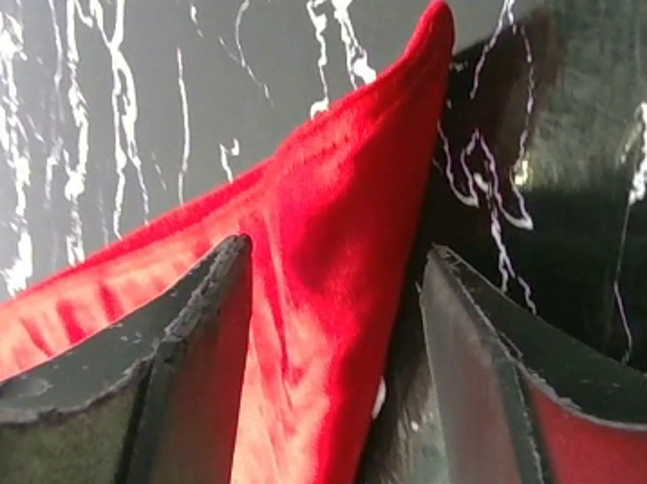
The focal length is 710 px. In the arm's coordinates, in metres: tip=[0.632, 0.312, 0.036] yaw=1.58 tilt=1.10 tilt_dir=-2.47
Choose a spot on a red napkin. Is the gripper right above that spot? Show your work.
Red napkin: pixel (329, 208)
Spot straight below the gripper: (331, 255)
Offset right in the picture ≈ 0.007 m
Offset up in the picture ≈ 0.011 m
Picture right, in the arm's axes = (cos(yaw), sin(yaw)) = (cos(1.58), sin(1.58)) = (-0.009, 1.000)
Picture up, in the arm's axes = (-sin(yaw), cos(yaw)) = (-1.000, -0.009)
Move = offset right * picture right + offset up * picture up = 0.007 * (-0.009, 1.000) + 0.011 * (-1.000, -0.009) = (-0.011, 0.007) m
Goal = tip + move = (0.632, 0.312) + (-0.011, 0.007) = (0.621, 0.319) m
Distance to move = sqrt((-0.011)^2 + 0.007^2) = 0.013 m
Lined up (within 0.02 m)? 0.013 < 0.02, so yes
